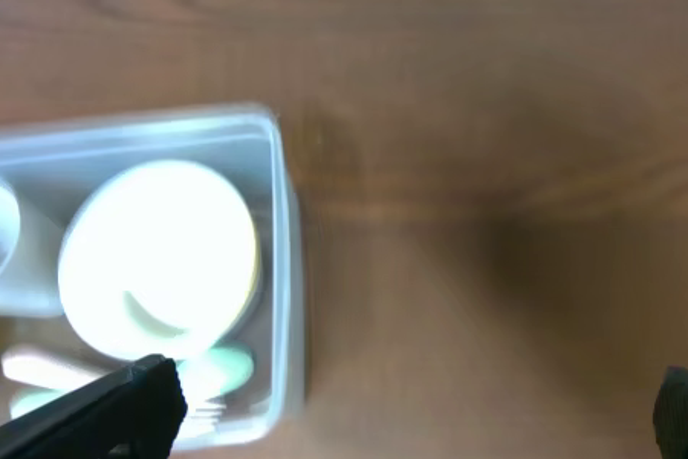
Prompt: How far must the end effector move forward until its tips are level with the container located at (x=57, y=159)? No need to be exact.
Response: ~22 centimetres

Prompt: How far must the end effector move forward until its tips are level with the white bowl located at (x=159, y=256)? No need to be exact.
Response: ~21 centimetres

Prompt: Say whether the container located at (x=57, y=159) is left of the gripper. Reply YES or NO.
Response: YES

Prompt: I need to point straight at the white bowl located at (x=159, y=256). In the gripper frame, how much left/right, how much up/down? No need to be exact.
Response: left 17 centimetres, down 8 centimetres

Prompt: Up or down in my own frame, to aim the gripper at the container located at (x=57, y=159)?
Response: down

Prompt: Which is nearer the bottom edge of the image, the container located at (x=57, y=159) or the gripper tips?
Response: the gripper tips

